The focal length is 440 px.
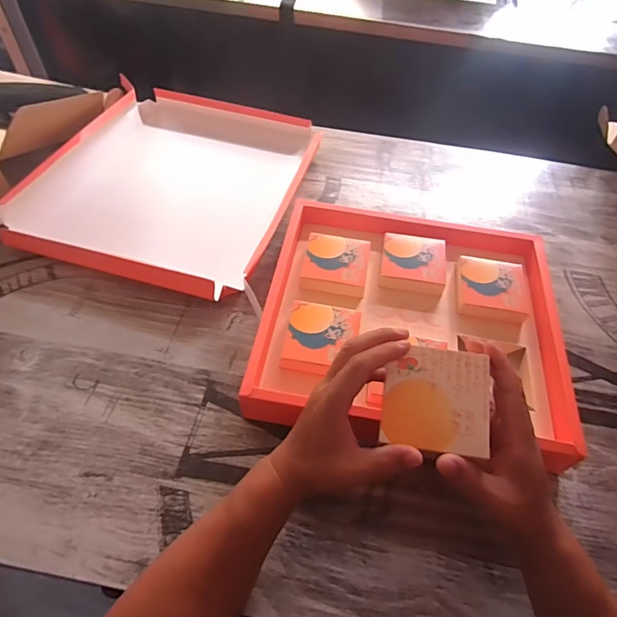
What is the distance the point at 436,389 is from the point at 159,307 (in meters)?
0.40

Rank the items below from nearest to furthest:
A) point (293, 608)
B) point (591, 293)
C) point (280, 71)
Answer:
1. point (293, 608)
2. point (591, 293)
3. point (280, 71)

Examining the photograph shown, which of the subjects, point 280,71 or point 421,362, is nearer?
point 421,362

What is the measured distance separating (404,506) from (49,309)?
50.6 centimetres

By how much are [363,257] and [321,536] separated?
339 mm

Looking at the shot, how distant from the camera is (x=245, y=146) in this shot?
0.85m

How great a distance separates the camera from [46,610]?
102.8 cm

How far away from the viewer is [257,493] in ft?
1.24

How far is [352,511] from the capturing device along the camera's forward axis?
0.46 m

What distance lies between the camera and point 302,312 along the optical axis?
54.0 cm

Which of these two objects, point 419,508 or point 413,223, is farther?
point 413,223

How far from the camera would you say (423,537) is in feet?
1.47

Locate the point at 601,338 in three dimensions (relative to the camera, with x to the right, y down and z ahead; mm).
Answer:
(404, 41, 597)

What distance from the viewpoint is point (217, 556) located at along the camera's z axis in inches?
14.24

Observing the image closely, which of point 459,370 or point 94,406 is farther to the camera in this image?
point 94,406

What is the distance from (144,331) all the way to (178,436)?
0.16m

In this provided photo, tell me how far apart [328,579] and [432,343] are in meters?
0.27

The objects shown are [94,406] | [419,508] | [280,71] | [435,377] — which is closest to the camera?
[435,377]

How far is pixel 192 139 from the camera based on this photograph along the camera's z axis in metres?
0.81

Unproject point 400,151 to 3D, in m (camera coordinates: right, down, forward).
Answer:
(0.177, -0.303, 0.835)

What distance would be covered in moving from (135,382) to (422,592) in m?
0.38

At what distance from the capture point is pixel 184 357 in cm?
56.1

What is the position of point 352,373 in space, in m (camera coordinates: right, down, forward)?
(0.037, 0.054, 0.369)
